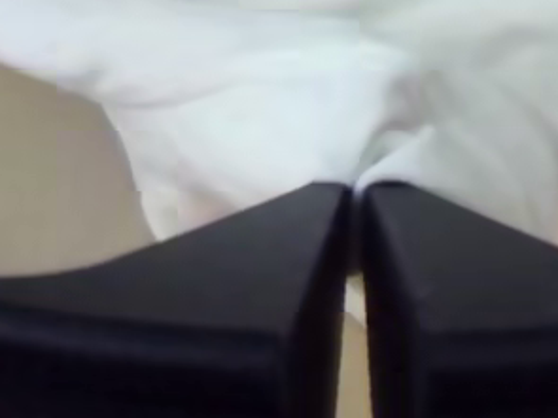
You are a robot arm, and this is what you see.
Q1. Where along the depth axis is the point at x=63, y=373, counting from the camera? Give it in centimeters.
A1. 4.6

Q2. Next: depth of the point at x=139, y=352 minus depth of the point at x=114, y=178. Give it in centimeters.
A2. -27.3

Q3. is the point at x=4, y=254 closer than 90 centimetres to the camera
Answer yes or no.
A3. Yes

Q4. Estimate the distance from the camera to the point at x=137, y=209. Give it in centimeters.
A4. 31.2

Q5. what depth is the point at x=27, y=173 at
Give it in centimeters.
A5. 34.2

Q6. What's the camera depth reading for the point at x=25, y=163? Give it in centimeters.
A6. 34.2

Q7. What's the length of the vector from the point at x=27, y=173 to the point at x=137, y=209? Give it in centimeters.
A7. 7.7

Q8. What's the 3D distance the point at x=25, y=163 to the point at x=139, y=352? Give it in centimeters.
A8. 32.7

